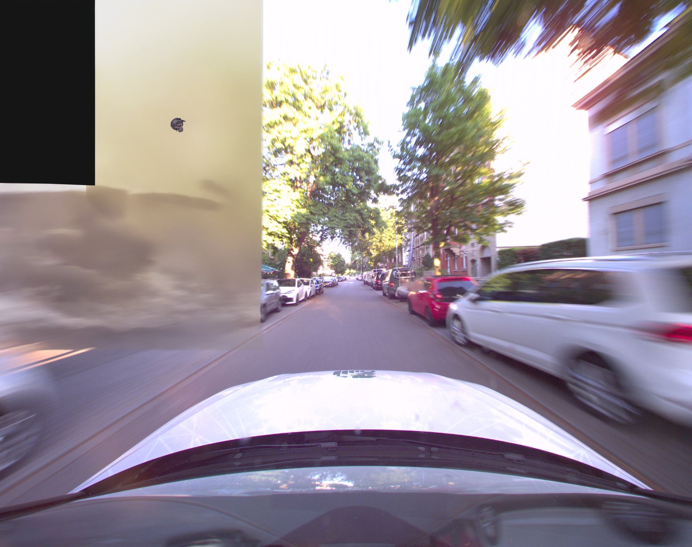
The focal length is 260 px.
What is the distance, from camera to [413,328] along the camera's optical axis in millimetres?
7149

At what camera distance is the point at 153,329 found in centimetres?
751

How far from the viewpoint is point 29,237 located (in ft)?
19.6

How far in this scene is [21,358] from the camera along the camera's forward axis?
7.23 ft

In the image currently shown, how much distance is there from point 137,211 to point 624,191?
19.6 m

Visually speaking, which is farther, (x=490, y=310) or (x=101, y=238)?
(x=101, y=238)

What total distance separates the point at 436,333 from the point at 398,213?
8496mm

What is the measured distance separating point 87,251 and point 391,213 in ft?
41.5

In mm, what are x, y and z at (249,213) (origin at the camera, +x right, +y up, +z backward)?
(-5711, 3233, -14540)

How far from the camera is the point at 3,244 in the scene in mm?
6048

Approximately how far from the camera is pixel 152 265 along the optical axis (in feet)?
63.0

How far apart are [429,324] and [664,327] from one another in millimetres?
5456

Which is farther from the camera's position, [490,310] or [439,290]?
[439,290]

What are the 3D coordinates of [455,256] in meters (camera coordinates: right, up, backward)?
(12.42, 1.84, -30.66)

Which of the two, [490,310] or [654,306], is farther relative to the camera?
[490,310]

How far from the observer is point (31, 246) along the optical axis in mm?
6492

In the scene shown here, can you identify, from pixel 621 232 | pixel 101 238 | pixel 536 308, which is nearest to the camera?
pixel 536 308

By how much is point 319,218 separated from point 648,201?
16.0 meters

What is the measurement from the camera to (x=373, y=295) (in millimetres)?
20767

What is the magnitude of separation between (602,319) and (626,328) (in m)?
0.19

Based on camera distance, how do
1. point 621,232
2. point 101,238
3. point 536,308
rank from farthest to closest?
point 621,232 → point 101,238 → point 536,308

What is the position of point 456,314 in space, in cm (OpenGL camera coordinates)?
(225, -90, -552)

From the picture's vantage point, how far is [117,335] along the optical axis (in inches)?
264
